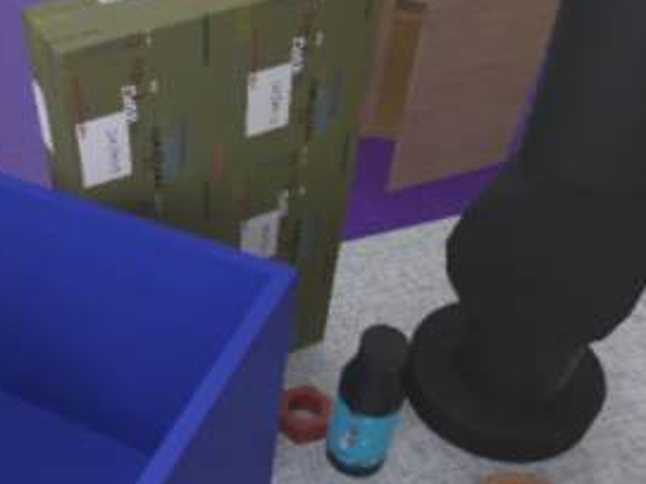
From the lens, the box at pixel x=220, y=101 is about 43.8 cm away.
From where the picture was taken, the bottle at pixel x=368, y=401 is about 49.2 cm away.
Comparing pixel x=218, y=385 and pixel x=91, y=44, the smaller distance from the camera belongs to pixel x=218, y=385.
